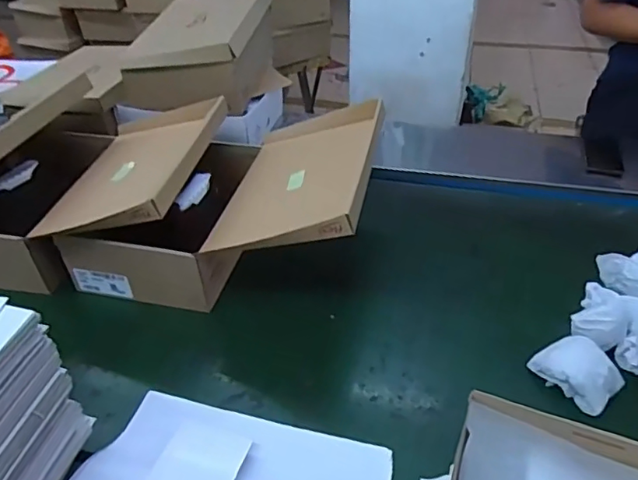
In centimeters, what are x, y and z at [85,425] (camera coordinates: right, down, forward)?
(-28.8, 22.9, 64.9)

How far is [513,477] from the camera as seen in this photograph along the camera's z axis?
1.725 ft

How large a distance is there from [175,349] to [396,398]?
35.7 cm

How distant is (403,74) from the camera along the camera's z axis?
6.289ft

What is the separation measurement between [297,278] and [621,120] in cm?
101.0

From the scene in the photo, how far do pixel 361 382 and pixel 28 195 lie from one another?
74.2 cm

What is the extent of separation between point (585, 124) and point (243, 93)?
997mm

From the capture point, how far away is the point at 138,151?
977mm

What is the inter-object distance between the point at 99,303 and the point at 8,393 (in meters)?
0.400

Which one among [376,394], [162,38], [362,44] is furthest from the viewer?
[362,44]

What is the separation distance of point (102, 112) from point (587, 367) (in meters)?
1.045

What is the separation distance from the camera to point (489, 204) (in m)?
1.108

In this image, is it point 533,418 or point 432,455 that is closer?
point 533,418

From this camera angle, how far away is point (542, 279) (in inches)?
36.15

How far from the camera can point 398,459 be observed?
67.4 cm

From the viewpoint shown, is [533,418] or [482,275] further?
[482,275]

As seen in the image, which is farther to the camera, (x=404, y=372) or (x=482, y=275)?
(x=482, y=275)

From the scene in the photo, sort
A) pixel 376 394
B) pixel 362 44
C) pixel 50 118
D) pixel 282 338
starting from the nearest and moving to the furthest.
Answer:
pixel 376 394 → pixel 282 338 → pixel 50 118 → pixel 362 44

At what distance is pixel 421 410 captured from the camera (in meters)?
0.733

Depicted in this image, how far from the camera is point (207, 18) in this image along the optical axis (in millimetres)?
1228

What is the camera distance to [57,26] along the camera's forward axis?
7.775 feet

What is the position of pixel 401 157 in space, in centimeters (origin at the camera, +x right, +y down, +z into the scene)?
(34.4, -34.1, 219.0)

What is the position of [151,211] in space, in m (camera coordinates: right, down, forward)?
(-0.240, -0.041, 0.753)
